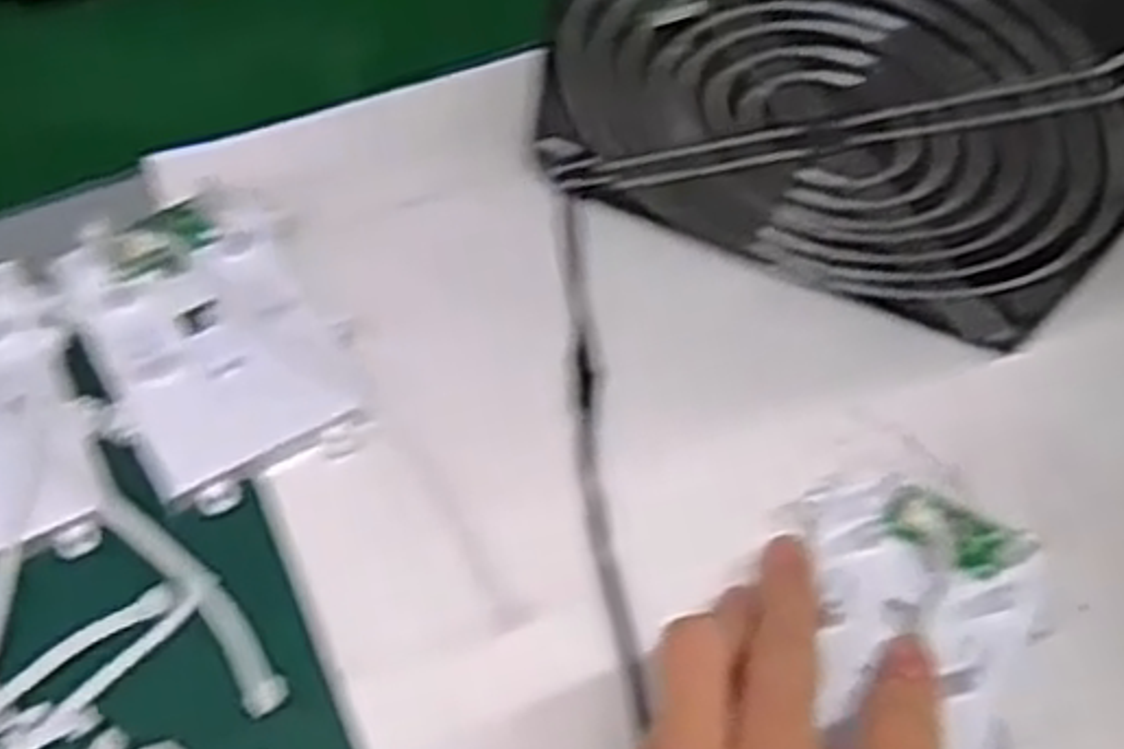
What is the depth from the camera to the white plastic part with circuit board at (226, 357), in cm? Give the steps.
Edges: (79, 240), (238, 500)
Real size parallel to the image plane ~ 8.5 cm
Apparent size = sqrt((238 - 79)**2 + (500 - 240)**2) = 305 px
Focal length ~ 1450 px
Distance = focal length * real size / apparent size = 1450 * 8.5 / 305 = 40.4 cm
